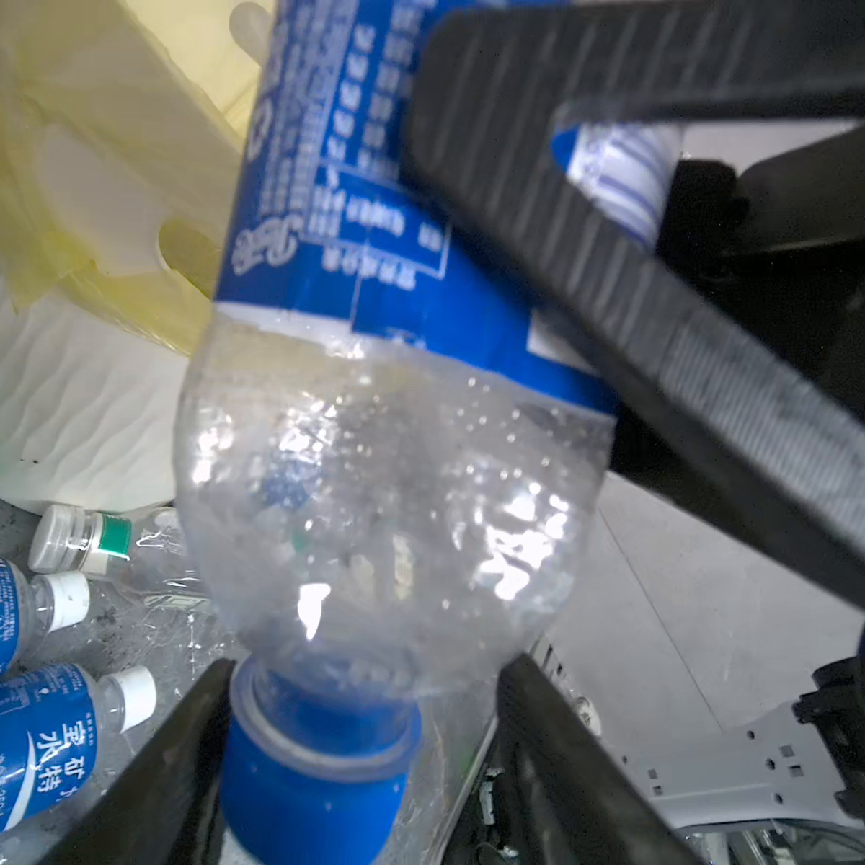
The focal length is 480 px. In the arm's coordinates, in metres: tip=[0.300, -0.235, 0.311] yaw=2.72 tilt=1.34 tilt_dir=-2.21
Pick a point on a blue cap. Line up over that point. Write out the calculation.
Blue cap: at (311, 806)
Spot straight below the gripper: (367, 689)
Offset right in the picture ≈ -0.017 m
Offset up in the picture ≈ -0.020 m
Picture right, in the arm's axes = (cos(yaw), sin(yaw)) = (cos(2.72), sin(2.72)) = (-0.912, 0.409)
Picture up, in the arm's axes = (-sin(yaw), cos(yaw)) = (-0.409, -0.912)
Move = offset right · picture right + offset up · picture up = -0.017 · (-0.912, 0.409) + (-0.020) · (-0.409, -0.912) = (0.024, 0.011) m
New position = tip + move = (0.300, -0.235) + (0.024, 0.011) = (0.324, -0.224) m
Distance to move = √(0.024² + 0.011²) = 0.026 m
Already lined up (within 0.02 m)? 0.026 ≥ 0.02, so no
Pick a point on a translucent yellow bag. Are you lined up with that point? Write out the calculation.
Translucent yellow bag: at (138, 73)
Spot straight below the gripper: (367, 689)
Offset right in the picture ≈ -0.097 m
Offset up in the picture ≈ 0.142 m
Picture right, in the arm's axes = (cos(yaw), sin(yaw)) = (cos(2.72), sin(2.72)) = (-0.912, 0.409)
Picture up, in the arm's axes = (-sin(yaw), cos(yaw)) = (-0.409, -0.912)
Move = offset right · picture right + offset up · picture up = -0.097 · (-0.912, 0.409) + 0.142 · (-0.409, -0.912) = (0.030, -0.169) m
New position = tip + move = (0.300, -0.235) + (0.030, -0.169) = (0.330, -0.404) m
Distance to move = √(0.030² + (-0.169)²) = 0.172 m
Lined up (within 0.02 m)? 0.172 ≥ 0.02, so no
